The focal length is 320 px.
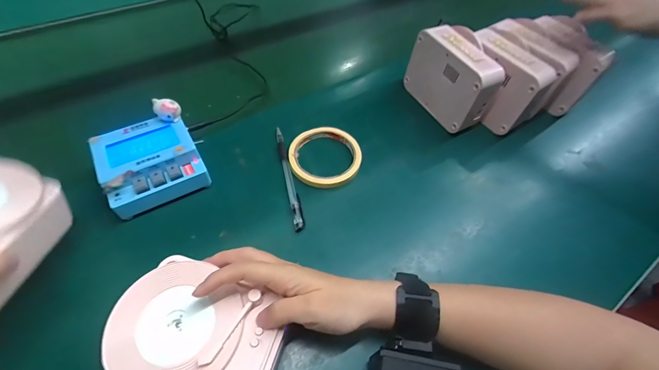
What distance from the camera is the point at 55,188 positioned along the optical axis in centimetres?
29.1

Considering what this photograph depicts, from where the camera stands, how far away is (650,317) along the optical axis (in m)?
1.14

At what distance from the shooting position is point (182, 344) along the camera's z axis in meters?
0.25

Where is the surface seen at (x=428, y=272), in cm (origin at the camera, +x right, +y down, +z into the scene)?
(10.5, 9.4, 33.8)

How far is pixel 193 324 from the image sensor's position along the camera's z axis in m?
0.25

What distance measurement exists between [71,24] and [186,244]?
1.540 feet

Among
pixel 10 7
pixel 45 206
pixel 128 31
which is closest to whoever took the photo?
pixel 45 206

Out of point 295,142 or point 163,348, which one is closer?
point 163,348

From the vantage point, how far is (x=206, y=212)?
0.36m

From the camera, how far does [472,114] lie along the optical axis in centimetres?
43.4

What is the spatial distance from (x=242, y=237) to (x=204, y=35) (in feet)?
1.40

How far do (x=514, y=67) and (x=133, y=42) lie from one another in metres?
0.62

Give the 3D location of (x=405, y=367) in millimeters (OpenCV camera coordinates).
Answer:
(61, 147, 255)

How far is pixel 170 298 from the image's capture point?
0.26 m

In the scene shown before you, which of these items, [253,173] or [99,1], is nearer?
[253,173]

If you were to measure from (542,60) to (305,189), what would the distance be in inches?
13.67

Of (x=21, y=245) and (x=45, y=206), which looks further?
(x=45, y=206)

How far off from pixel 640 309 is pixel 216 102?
1560 millimetres

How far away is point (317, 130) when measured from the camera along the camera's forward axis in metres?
0.43

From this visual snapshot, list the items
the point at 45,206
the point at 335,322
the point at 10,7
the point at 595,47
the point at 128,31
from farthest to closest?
the point at 10,7 > the point at 128,31 > the point at 595,47 > the point at 45,206 > the point at 335,322

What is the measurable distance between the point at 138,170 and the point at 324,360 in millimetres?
268

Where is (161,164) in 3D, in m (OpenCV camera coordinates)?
(-0.185, -0.022, 0.349)

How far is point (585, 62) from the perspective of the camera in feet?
1.38
